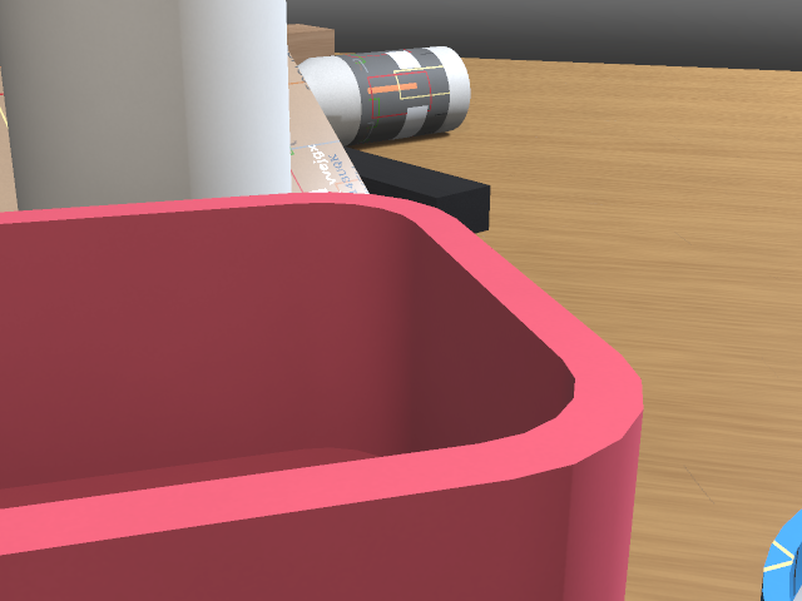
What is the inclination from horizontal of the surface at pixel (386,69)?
43 deg
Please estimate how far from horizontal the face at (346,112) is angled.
88 deg
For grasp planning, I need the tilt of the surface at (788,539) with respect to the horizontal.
0 deg
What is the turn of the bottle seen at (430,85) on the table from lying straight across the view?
36 deg
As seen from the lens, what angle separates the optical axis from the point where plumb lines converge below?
69 deg
